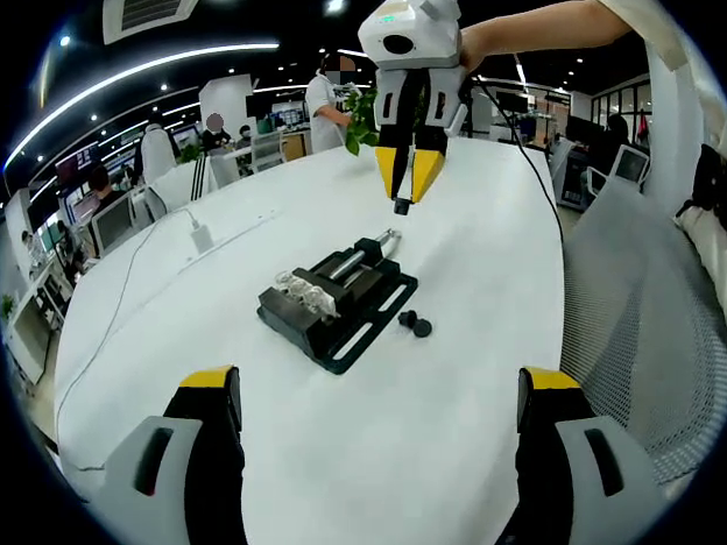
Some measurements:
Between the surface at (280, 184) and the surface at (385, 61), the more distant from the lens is the surface at (280, 184).
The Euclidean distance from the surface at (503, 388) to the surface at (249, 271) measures 36.0 cm.
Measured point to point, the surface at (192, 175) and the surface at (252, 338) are 102.5 cm apart.
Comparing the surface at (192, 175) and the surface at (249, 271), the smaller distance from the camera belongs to the surface at (249, 271).
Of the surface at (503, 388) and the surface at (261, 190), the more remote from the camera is the surface at (261, 190).
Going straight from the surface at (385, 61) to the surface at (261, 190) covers 70.2 cm.
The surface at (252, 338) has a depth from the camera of 24.5 cm.
